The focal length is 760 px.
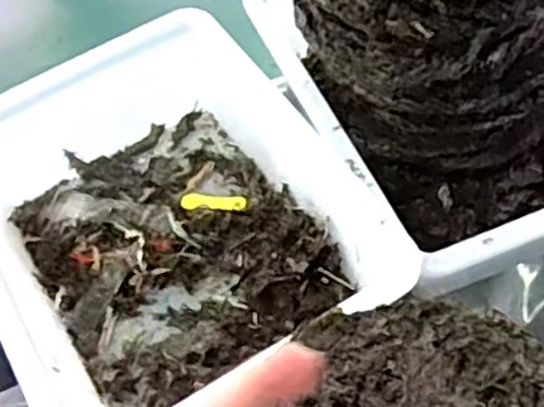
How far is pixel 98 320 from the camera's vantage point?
0.643 m

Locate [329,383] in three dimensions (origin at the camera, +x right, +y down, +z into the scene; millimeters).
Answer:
(32, 101, 425)

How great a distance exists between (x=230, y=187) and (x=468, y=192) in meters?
0.218

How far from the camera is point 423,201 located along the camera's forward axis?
635 mm

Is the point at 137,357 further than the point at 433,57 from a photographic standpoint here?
Yes

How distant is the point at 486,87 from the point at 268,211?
0.717 feet

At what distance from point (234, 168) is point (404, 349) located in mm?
333

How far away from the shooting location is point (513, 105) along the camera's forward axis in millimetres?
645

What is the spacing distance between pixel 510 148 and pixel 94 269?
37.8 centimetres

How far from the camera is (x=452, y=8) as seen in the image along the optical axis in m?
0.520

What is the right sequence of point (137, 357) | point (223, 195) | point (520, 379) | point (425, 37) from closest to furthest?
point (520, 379) < point (425, 37) < point (137, 357) < point (223, 195)

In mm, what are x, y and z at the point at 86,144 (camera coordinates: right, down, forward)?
(-178, -57, 734)

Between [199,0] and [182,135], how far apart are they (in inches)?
62.28

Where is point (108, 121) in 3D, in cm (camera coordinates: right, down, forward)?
(-15.8, -7.9, 73.6)

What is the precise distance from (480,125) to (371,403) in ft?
1.033

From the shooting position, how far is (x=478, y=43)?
1.733 feet

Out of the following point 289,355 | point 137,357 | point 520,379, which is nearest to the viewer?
point 289,355

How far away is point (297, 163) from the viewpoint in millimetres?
663

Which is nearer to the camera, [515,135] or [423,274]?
[423,274]

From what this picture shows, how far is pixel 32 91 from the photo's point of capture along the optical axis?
69.3 cm

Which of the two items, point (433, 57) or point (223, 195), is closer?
point (433, 57)

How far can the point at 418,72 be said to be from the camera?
54.7cm

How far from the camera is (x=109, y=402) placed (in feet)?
1.986
